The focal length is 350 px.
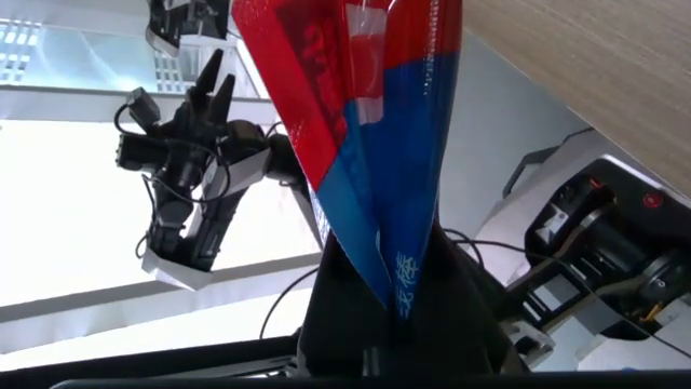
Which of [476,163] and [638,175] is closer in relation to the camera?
[638,175]

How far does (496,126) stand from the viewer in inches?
48.90

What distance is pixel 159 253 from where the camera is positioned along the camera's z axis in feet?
2.18

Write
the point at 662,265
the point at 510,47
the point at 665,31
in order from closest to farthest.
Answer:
1. the point at 665,31
2. the point at 510,47
3. the point at 662,265

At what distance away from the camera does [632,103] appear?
11.43 inches

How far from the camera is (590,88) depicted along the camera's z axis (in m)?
0.32

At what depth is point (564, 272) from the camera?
0.85m

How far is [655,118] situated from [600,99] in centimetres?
4.4

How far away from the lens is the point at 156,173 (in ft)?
1.95

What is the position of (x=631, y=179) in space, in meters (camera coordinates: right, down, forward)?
(0.619, -0.023, 0.761)

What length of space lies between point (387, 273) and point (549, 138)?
119.9 centimetres

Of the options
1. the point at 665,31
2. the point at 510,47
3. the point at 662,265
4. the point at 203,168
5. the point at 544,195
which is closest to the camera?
the point at 665,31

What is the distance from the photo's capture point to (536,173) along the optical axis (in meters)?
0.95

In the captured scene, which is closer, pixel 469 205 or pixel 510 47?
pixel 510 47

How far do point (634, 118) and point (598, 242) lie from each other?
676mm

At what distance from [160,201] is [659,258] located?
99.9 cm

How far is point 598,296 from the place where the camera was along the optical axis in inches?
31.64

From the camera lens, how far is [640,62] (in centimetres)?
28.3

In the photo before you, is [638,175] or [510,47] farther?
[638,175]

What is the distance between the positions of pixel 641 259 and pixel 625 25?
68.9 cm

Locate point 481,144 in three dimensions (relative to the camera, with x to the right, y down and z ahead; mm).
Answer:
(499, -171, 1301)

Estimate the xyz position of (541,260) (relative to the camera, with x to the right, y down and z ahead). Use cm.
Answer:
(51.7, 18.6, 92.8)

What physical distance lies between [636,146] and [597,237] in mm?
666
